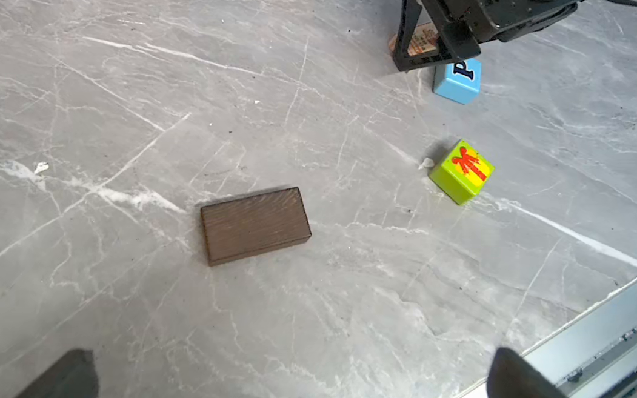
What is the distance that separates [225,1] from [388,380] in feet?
0.873

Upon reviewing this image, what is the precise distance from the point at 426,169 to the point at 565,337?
12.8 cm

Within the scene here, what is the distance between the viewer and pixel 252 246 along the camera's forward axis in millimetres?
233

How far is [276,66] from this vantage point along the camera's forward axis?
0.955 feet

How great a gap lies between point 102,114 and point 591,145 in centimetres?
37.0

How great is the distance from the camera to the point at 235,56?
0.285m

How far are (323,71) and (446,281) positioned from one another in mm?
160

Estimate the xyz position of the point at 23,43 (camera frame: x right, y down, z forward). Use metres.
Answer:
(-0.195, -0.096, 0.248)

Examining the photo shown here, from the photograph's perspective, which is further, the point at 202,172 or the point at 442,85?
the point at 442,85

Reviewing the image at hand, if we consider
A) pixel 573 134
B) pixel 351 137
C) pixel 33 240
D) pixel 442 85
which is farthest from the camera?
pixel 573 134

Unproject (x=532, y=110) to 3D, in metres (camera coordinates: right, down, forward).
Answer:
(0.173, -0.070, 0.339)

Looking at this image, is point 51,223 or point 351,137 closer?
point 51,223

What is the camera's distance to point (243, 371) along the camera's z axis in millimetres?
226

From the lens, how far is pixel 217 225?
9.08 inches

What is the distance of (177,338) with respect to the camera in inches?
8.76

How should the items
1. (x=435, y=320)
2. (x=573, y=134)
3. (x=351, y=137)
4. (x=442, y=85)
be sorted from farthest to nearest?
(x=573, y=134) > (x=442, y=85) > (x=351, y=137) > (x=435, y=320)

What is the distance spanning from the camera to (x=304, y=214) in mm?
246

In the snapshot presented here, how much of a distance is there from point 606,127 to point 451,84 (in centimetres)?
15.0

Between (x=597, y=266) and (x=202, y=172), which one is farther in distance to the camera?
(x=597, y=266)

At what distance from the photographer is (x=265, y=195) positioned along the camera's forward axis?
0.243m

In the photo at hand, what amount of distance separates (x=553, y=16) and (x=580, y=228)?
0.477 feet

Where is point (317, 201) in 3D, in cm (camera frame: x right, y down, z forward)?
(-0.2, 0.0, 26.6)

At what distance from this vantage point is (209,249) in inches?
8.99
